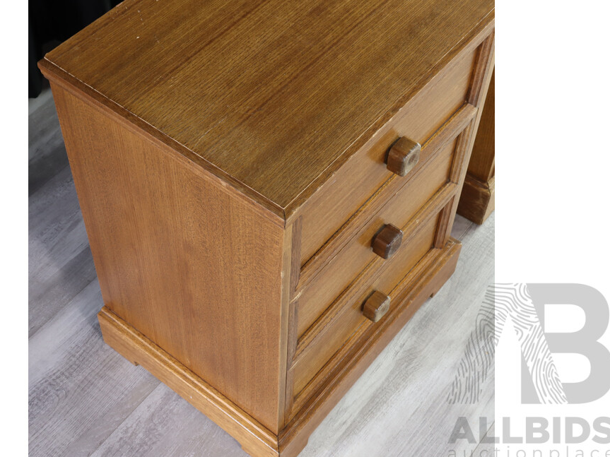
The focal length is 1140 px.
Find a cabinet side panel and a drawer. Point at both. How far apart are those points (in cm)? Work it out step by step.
Cabinet side panel: at (180, 256), depth ≈ 136.0 cm
Drawer: at (377, 150), depth ≈ 130.8 cm
Gap across the image ≈ 26.0 cm
Depth gap = 136.0 − 130.8 = 5.2 cm
Straight-line distance = √(gap across the image² + depth gap²) = √(26.0² + 5.2²) = 26.5 cm
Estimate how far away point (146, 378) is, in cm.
163.4
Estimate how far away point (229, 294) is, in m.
1.344
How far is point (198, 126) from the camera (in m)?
1.237
